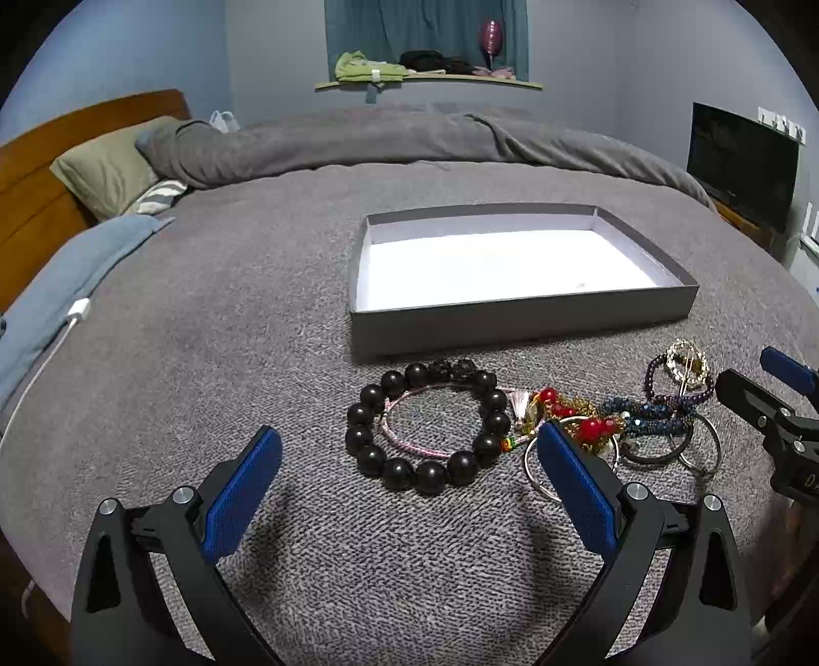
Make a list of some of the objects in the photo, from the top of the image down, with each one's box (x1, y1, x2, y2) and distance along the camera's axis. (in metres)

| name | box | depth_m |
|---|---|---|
| gray blanket | [140, 108, 713, 208] | 0.701 |
| black beaded bracelet | [344, 359, 511, 495] | 0.127 |
| pink string bracelet | [378, 383, 535, 460] | 0.148 |
| blue beaded bracelet | [599, 397, 696, 420] | 0.142 |

